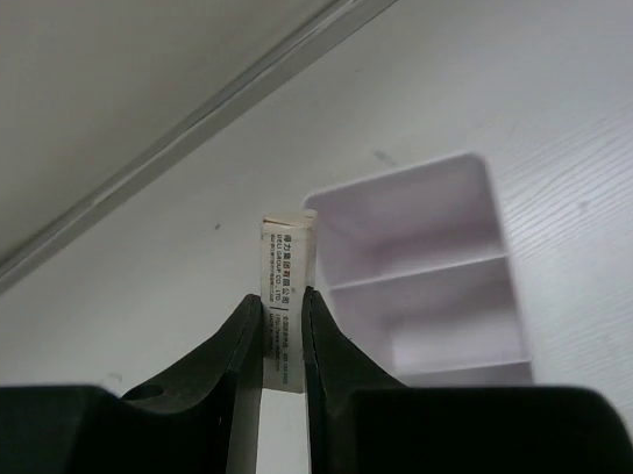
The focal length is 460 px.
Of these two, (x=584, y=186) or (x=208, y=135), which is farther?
(x=208, y=135)

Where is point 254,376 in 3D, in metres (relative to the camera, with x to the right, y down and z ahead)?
(-0.014, 0.032, 0.103)

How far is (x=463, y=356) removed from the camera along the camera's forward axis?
320mm

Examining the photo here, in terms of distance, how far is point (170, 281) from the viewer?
44.0 centimetres

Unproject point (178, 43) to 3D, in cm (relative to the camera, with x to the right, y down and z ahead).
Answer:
(-12.3, -17.2, 40.5)

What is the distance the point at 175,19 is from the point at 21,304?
377 millimetres

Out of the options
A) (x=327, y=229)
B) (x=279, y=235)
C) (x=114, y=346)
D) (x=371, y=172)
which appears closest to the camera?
(x=279, y=235)

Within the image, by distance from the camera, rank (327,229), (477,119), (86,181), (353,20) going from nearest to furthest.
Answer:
(327,229)
(477,119)
(353,20)
(86,181)

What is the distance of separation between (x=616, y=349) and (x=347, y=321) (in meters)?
0.175

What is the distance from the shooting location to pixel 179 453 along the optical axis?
5.0cm

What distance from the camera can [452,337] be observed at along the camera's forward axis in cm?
32.5

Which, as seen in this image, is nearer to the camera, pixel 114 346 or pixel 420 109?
pixel 420 109

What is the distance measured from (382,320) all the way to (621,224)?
0.168 metres

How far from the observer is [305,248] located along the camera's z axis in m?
0.127

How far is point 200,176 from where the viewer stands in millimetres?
450

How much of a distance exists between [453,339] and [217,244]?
0.224 metres

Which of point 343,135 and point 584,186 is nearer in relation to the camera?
point 584,186

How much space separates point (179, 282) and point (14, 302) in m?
0.252

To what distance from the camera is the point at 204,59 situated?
0.434 m

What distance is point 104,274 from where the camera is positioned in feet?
1.569

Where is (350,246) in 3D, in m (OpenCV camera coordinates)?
(0.022, 0.006, 0.296)

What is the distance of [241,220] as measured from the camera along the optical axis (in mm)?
420

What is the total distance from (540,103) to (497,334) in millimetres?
168
